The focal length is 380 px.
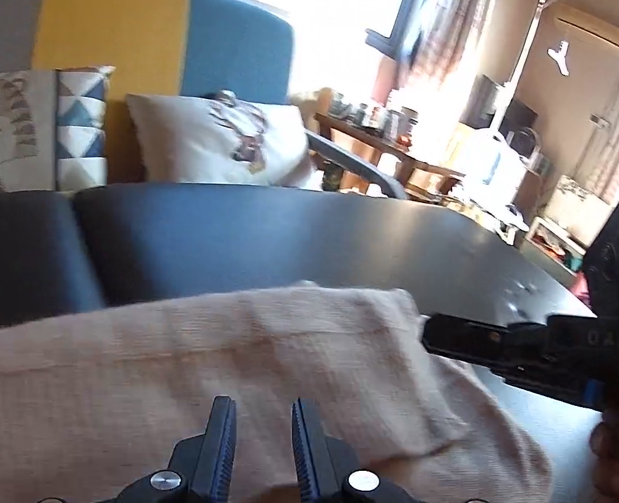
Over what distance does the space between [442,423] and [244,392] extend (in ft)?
0.384

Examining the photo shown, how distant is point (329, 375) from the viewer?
0.184 meters

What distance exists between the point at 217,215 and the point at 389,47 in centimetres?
170.1

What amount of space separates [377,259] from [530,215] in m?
2.798

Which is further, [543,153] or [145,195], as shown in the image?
[543,153]

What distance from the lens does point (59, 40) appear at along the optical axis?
0.611 metres

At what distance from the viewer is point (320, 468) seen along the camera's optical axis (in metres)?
0.076

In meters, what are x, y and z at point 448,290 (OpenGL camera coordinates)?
(0.176, -0.045, -0.453)

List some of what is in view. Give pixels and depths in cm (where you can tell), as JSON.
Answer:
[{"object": "beige sweater", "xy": [123, 400]}, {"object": "black counter", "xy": [271, 239], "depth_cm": 40.1}]

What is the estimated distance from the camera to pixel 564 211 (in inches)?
99.37

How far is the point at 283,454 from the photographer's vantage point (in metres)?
0.140

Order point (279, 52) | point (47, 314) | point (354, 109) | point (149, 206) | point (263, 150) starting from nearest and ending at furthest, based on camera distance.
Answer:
point (47, 314) → point (149, 206) → point (263, 150) → point (279, 52) → point (354, 109)

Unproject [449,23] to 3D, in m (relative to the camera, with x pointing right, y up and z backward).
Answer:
(0.706, 1.122, -1.516)

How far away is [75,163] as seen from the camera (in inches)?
25.08

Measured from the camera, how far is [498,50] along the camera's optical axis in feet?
7.012

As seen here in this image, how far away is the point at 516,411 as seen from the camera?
28.5cm

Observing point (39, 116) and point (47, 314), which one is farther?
point (39, 116)

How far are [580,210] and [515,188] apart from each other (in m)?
0.730
